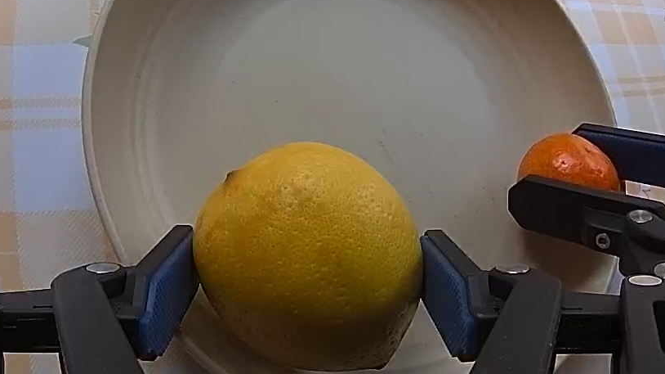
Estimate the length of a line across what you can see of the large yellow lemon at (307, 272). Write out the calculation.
True span ≈ 5.3 cm
Edge pixels: (307, 142), (307, 370)
Span in pixels = 370 − 142 = 228 px
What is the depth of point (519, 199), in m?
0.188
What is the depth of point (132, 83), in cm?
17.9
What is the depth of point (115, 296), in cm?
10.1
